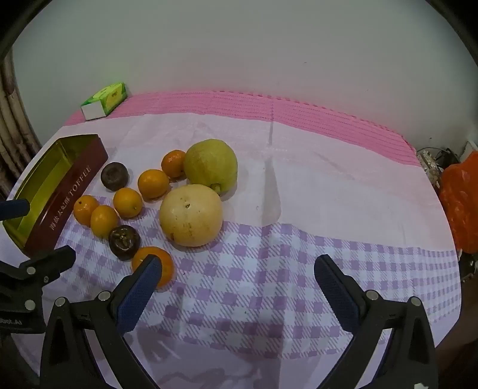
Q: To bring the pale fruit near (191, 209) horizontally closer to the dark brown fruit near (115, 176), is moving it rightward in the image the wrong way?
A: yes
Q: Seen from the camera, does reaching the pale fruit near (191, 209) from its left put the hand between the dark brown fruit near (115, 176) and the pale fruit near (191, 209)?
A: yes
